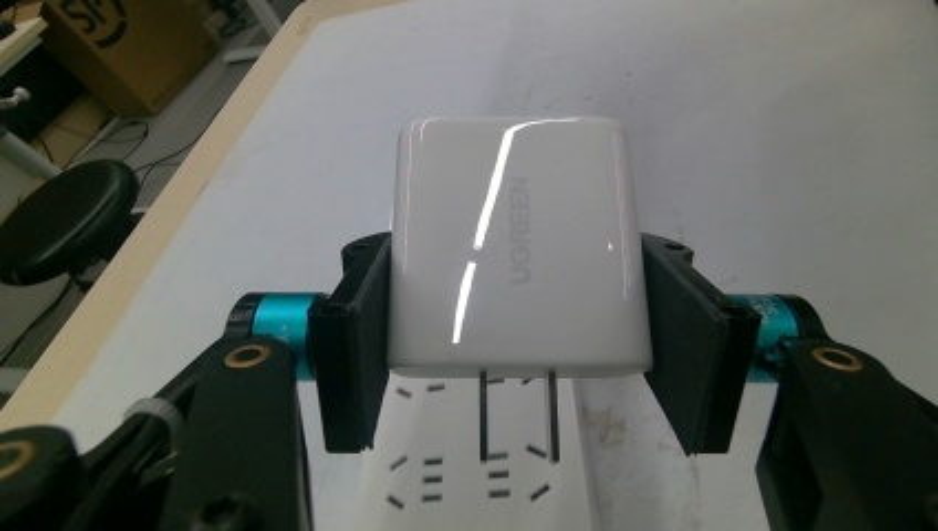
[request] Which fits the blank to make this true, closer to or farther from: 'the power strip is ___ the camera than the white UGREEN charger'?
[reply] farther from
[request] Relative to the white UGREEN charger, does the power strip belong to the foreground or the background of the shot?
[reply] the background
